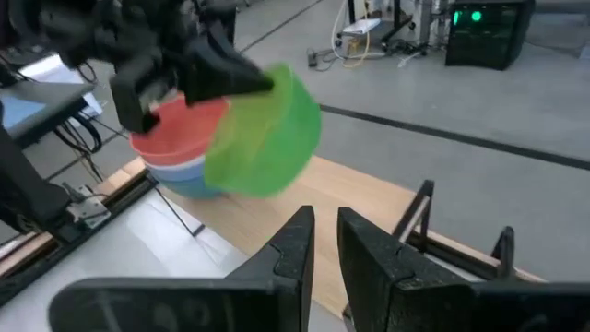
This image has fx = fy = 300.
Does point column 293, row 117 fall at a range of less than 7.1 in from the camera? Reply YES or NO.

NO

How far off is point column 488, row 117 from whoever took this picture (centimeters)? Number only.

204

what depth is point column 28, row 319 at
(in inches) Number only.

23

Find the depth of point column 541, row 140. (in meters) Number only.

1.78

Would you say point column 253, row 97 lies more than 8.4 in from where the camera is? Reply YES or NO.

YES

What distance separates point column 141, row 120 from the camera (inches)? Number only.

9

